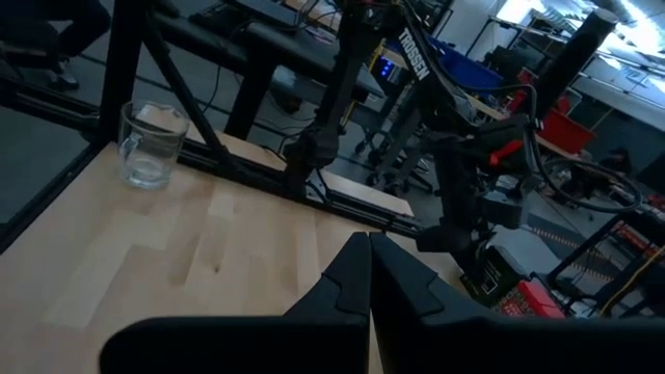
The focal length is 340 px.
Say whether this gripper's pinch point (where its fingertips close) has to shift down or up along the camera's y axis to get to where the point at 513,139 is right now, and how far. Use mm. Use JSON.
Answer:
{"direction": "up", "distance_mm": 79}

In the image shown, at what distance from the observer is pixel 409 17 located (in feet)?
1.75

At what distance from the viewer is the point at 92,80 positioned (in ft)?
7.04

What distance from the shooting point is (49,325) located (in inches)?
14.22

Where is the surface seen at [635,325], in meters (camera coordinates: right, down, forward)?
(0.031, 0.014, 0.035)

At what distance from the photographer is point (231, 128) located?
44.45 inches

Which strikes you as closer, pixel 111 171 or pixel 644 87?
pixel 111 171

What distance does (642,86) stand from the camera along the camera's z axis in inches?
189.28

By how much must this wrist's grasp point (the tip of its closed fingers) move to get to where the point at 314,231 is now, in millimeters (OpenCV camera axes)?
(-57, 70, 599)

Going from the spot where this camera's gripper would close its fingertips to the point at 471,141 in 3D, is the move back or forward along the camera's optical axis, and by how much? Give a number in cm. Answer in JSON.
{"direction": "forward", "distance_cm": 34.0}

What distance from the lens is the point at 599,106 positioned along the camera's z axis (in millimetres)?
5183

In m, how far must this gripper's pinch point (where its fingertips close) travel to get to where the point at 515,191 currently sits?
0.40

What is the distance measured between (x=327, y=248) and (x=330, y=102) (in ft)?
0.95

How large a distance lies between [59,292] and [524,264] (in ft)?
10.75

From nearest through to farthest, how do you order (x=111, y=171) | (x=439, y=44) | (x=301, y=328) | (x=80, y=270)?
(x=301, y=328) < (x=80, y=270) < (x=111, y=171) < (x=439, y=44)

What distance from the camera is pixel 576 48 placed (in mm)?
1538

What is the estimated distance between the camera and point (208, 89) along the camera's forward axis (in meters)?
2.75

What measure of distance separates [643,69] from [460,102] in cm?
628.1

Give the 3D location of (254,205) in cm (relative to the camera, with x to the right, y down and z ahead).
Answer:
(-16.6, 3.3, 68.4)

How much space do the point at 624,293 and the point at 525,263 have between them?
0.70 m

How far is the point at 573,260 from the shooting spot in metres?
2.77

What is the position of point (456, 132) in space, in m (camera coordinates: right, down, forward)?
(0.165, -0.077, 0.463)

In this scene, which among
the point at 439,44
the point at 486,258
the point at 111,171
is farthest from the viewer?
the point at 439,44

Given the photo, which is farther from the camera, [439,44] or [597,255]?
[597,255]

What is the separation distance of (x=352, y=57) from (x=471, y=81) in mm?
2275

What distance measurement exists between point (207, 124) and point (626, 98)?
20.754 feet

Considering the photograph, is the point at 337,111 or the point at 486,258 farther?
the point at 337,111
